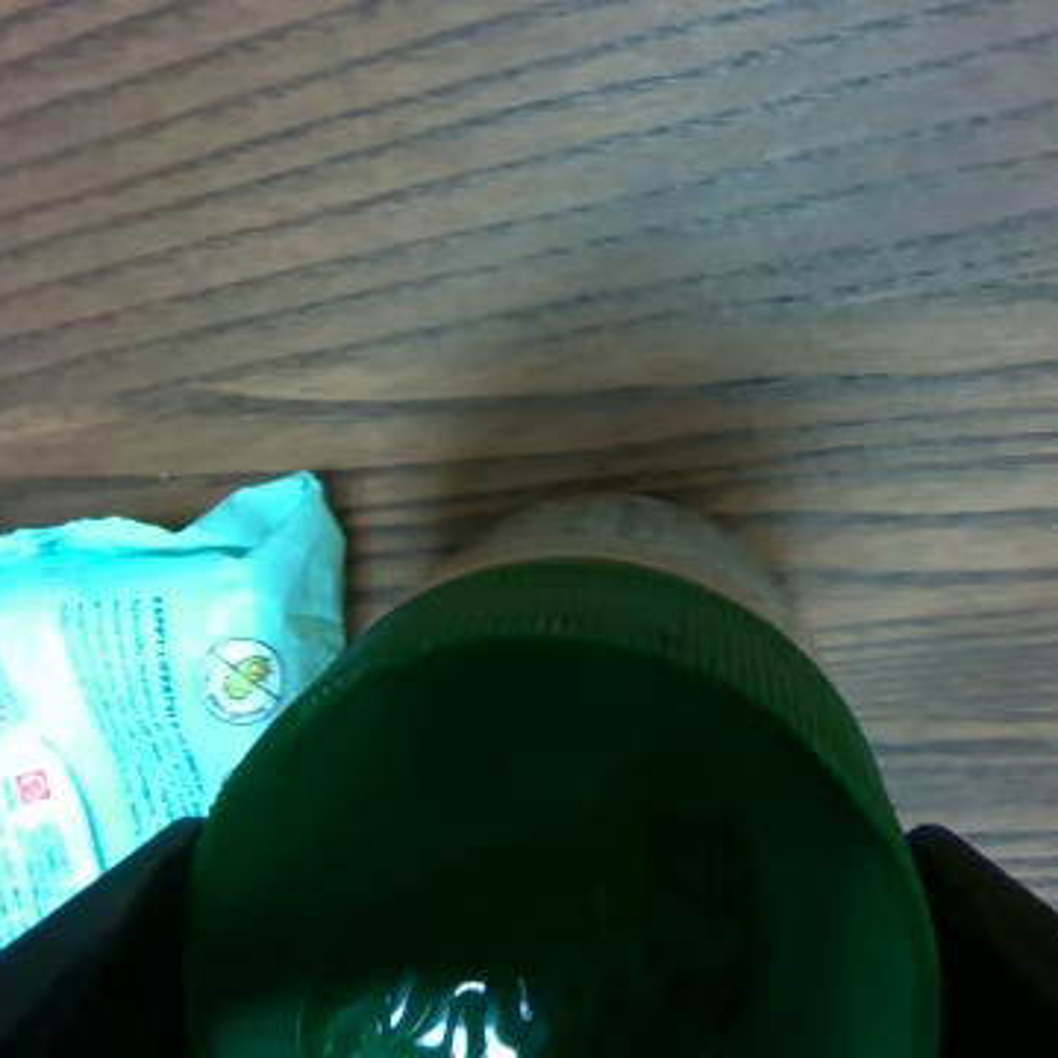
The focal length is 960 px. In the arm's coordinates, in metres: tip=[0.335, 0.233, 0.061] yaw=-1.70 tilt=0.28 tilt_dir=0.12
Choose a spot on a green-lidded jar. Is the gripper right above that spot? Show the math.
Green-lidded jar: pixel (553, 853)
Where the gripper would land: (571, 875)
Error right in the picture ~ 0.000 m
Error up in the picture ~ 0.011 m
Picture right, in the arm's axes = (cos(yaw), sin(yaw)) = (cos(-1.70), sin(-1.70)) = (-0.129, -0.992)
Picture up, in the arm's axes = (-sin(yaw), cos(yaw)) = (0.992, -0.129)
Move = error right * picture right + error up * picture up = 0.000 * (-0.129, -0.992) + 0.011 * (0.992, -0.129) = (0.011, -0.001) m
New position = tip + move = (0.335, 0.233) + (0.011, -0.001) = (0.346, 0.232) m
Length of the move = sqrt(0.011**2 + (-0.001)**2) = 0.011 m
Lined up (within 0.02 m)? 0.011 < 0.02, so yes
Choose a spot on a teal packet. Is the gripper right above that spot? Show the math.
Teal packet: pixel (116, 642)
Where the gripper would land: (571, 875)
Error right in the picture ~ -0.072 m
Error up in the picture ~ 0.010 m
Picture right, in the arm's axes = (cos(yaw), sin(yaw)) = (cos(-1.70), sin(-1.70)) = (-0.129, -0.992)
Picture up, in the arm's axes = (-sin(yaw), cos(yaw)) = (0.992, -0.129)
Move = error right * picture right + error up * picture up = -0.072 * (-0.129, -0.992) + 0.010 * (0.992, -0.129) = (0.019, 0.070) m
New position = tip + move = (0.335, 0.233) + (0.019, 0.070) = (0.354, 0.303) m
Length of the move = sqrt(0.019**2 + 0.070**2) = 0.073 m
Lined up (within 0.02 m)? 0.073 >= 0.02, so no
